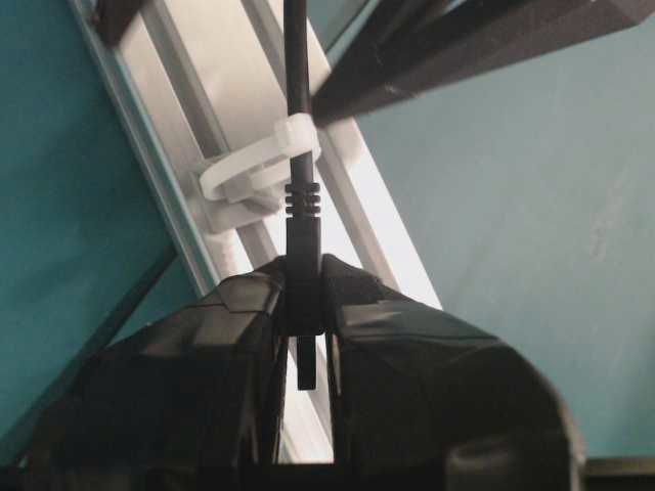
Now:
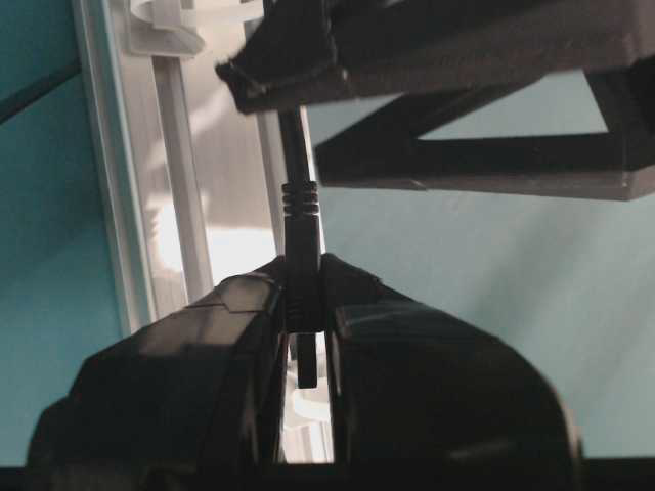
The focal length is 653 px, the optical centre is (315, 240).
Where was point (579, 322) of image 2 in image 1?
out of view
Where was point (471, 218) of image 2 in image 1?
[617, 259]
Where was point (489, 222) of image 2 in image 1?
[639, 256]
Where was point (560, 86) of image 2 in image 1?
out of view
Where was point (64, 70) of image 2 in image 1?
[161, 258]
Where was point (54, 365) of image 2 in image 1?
out of view
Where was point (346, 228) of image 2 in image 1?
[482, 317]
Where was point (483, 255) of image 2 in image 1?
[644, 294]
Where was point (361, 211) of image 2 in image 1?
[493, 293]
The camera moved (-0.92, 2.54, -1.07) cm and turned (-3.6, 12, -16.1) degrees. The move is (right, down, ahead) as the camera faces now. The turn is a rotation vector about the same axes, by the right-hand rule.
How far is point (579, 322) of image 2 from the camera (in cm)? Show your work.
Match in image 1: out of view, so can't triangulate
Depth by eye ≈ 32.2 cm
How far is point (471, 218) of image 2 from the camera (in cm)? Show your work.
Match in image 1: (617, 259)
Lens distortion: small
Corrected for the turn = (617, 259) rotated by (3.6, -12, 16.1) degrees = (454, 277)
Shift in y = 277 - 218 = 59 px
Pixels from centre = 277 - 240 = 37 px
Depth = (focal length · move down - pixels from centre · move ahead) / shift = (653 · 2.54 - 37 · (-1.07)) / 59 = (1658.62 - (-39.59)) / 59 = 1698.21 / 59 = 28.8 cm
